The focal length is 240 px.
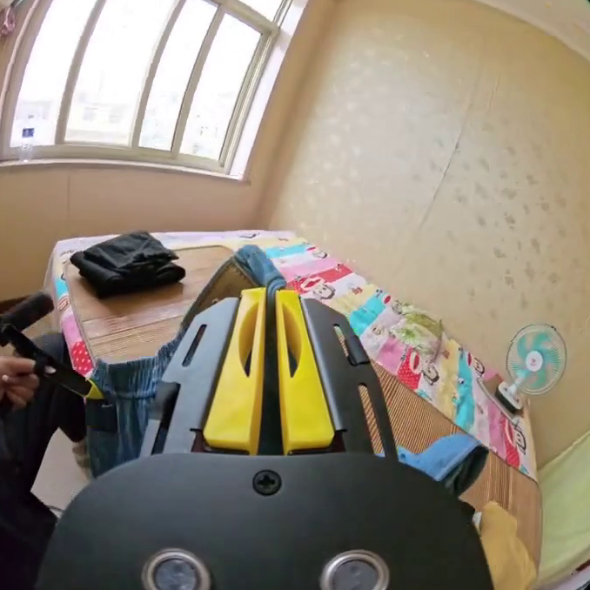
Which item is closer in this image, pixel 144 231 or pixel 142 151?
pixel 144 231

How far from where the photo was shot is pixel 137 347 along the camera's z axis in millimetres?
462

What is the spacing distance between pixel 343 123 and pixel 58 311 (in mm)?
1697

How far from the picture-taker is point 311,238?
5.226ft

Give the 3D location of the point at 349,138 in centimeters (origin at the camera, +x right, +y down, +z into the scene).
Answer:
(35.5, -95.2, 131.4)

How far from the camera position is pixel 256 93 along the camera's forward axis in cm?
131.3

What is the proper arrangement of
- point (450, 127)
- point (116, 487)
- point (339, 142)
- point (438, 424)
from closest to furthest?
point (116, 487) → point (438, 424) → point (450, 127) → point (339, 142)

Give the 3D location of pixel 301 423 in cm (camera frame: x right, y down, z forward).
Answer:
(0.2, 3.6, 6.3)

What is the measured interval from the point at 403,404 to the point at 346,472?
73.1 cm

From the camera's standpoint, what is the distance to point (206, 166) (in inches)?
54.38

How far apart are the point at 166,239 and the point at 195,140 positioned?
2.701 feet

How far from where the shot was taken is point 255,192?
1.667 meters

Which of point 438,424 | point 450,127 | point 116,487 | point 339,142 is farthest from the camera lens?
point 339,142

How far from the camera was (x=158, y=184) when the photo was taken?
1.117 meters

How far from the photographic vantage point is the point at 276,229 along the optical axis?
1752 mm

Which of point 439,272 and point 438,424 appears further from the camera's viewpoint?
point 439,272

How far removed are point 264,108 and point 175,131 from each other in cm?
60.0

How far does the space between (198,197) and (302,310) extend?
1.503 metres

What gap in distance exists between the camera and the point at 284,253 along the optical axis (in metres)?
1.284

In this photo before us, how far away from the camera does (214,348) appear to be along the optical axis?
81mm

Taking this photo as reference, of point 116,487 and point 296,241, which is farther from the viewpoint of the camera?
point 296,241

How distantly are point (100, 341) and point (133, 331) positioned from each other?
0.281 ft

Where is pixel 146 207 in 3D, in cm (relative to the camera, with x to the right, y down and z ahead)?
(-79.8, -48.3, 112.2)
